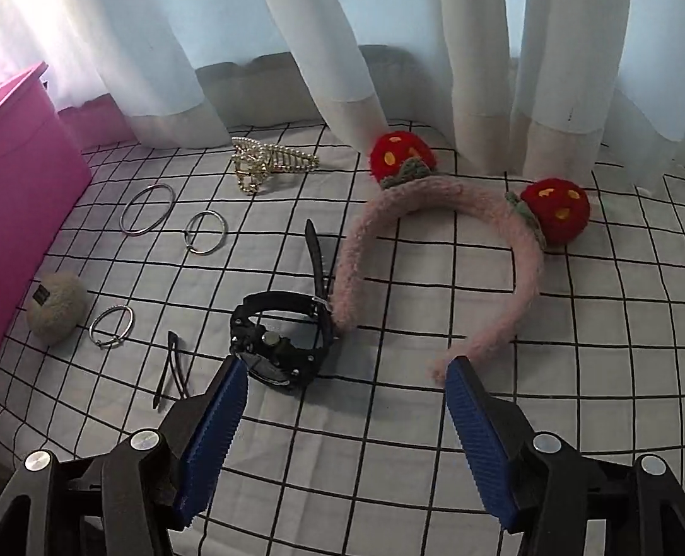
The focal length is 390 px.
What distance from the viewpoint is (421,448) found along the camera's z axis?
22.6cm

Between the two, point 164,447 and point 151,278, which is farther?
point 151,278

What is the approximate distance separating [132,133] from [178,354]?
0.371 m

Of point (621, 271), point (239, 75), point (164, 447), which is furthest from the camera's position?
point (239, 75)

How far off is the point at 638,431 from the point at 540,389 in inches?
3.38

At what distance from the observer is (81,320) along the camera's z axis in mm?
326

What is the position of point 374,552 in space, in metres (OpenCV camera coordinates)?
(0.019, 0.167, 0.193)

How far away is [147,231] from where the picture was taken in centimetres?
37.1

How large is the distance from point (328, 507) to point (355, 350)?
11.0cm

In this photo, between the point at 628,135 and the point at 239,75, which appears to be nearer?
the point at 628,135

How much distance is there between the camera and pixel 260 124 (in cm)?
43.2

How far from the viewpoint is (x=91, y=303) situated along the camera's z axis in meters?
0.335

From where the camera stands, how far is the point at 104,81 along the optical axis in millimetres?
357

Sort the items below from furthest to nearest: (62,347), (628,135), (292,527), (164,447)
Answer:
(62,347) → (628,135) → (292,527) → (164,447)

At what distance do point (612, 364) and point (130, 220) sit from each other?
47.8cm

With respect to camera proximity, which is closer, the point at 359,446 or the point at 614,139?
the point at 359,446

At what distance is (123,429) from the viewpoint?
259 millimetres

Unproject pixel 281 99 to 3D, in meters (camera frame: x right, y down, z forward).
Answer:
(-0.069, -0.200, 0.401)

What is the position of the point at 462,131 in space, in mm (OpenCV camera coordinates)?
(105, -128, 312)

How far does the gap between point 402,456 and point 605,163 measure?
0.337 metres

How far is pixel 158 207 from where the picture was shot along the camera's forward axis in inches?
15.31

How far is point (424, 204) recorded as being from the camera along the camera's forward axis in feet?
1.029

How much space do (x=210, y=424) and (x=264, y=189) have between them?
1.031ft
